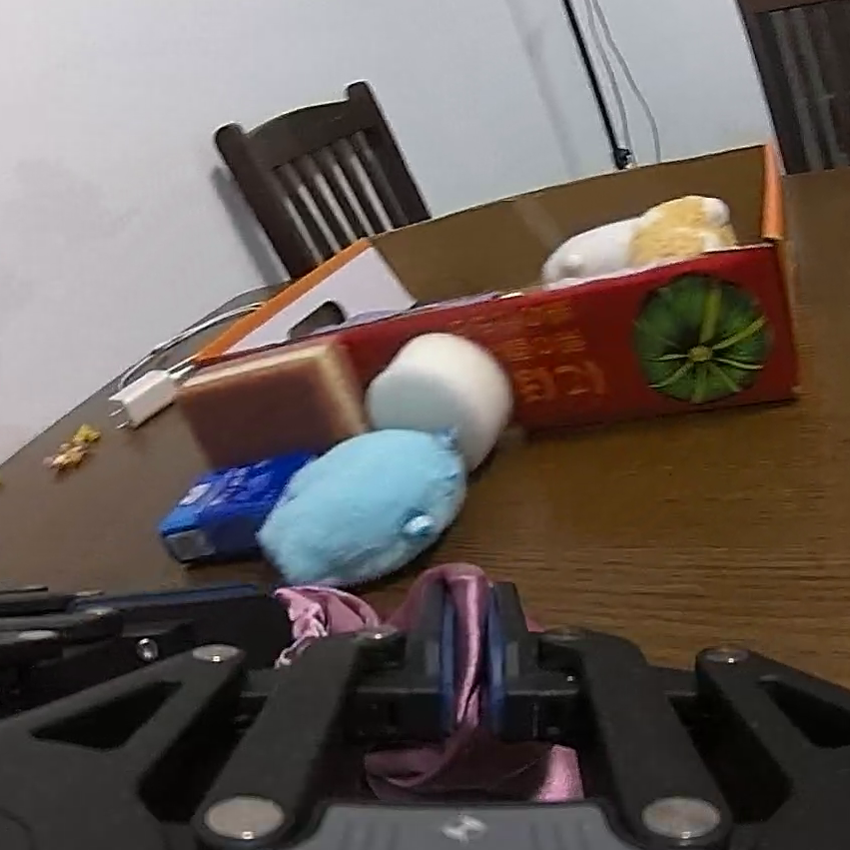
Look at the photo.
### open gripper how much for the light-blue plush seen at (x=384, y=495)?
8.6 cm

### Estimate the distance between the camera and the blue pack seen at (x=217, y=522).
33.1 cm

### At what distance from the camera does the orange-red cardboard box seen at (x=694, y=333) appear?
29.1 cm

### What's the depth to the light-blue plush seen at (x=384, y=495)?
28.1 cm

